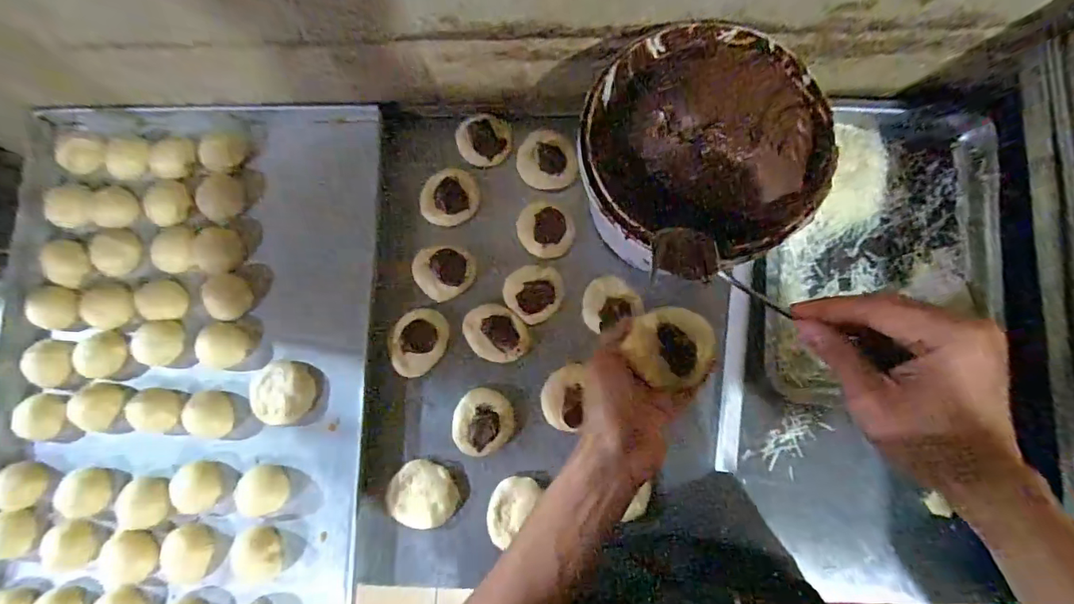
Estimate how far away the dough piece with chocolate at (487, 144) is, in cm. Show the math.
Edges: (455, 140), (512, 140)
Real size: about 7.1 cm
Apparent size = 512 - 455 = 57 px
Focal length: about 510 px
Distance = focal length * real size / apparent size = 510 * 7.1 / 57 = 63.5 cm
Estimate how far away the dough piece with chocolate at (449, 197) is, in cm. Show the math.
Edges: (419, 197), (480, 197)
Real size: about 7.5 cm
Apparent size = 480 - 419 = 61 px
Distance = focal length * real size / apparent size = 510 * 7.5 / 61 = 62.7 cm
